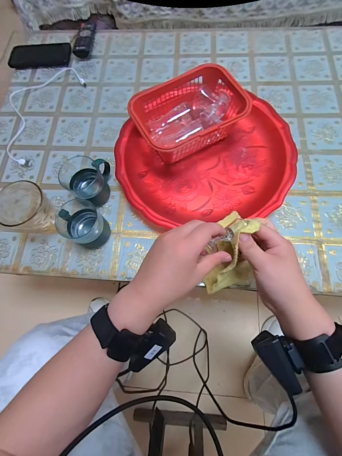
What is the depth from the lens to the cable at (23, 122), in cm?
56.2
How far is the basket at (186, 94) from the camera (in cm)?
46.7
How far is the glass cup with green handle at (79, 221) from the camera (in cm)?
42.4
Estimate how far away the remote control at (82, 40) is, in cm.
63.1
